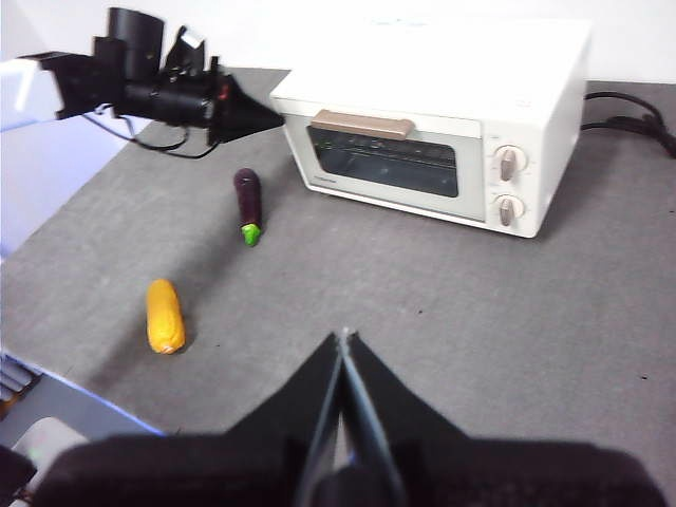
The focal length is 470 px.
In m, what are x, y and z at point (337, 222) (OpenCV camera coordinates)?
(-0.014, -0.047, 0.751)

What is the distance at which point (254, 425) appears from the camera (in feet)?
0.268

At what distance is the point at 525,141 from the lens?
1.655 feet

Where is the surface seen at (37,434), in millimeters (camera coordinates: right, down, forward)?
(-401, 237, 618)

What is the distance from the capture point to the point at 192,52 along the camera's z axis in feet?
1.816

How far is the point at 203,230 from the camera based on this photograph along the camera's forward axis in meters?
0.811

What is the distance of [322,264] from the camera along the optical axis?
2.301 ft

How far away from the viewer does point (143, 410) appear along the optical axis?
611 millimetres

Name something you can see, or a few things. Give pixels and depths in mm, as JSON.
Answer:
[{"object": "oven", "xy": [528, 96], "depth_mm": 511}, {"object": "yellow corn cob", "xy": [164, 315], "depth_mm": 659}]

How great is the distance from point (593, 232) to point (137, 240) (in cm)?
71.7

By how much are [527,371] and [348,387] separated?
1.571ft

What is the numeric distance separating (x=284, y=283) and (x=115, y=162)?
563mm

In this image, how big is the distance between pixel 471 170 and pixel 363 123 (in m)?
0.143

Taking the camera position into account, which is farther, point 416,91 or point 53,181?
point 53,181

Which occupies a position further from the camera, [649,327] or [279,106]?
[279,106]

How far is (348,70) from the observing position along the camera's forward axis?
635 mm

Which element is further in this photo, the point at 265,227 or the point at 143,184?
the point at 143,184

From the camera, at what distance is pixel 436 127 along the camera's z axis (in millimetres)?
549
